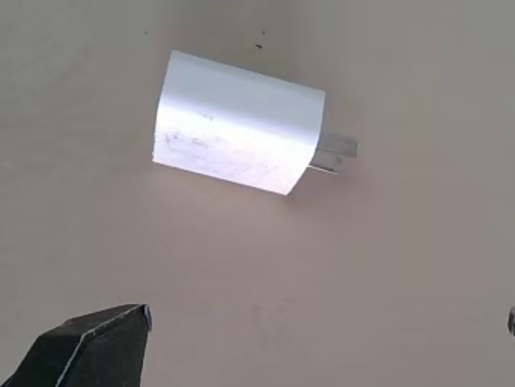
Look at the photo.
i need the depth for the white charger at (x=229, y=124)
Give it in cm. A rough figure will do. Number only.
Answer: 17
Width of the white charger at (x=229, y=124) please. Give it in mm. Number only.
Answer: 34
